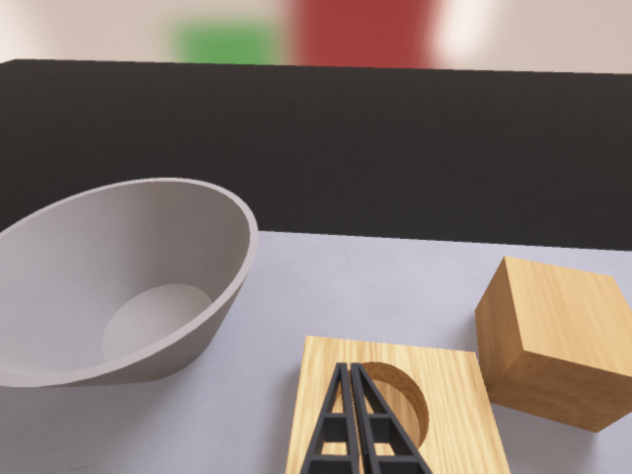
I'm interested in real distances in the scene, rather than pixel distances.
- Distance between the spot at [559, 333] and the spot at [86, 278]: 25.6 cm
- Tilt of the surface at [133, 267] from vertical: 27 degrees
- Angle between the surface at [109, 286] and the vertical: 27 degrees
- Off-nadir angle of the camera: 49 degrees
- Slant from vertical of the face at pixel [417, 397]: 0 degrees
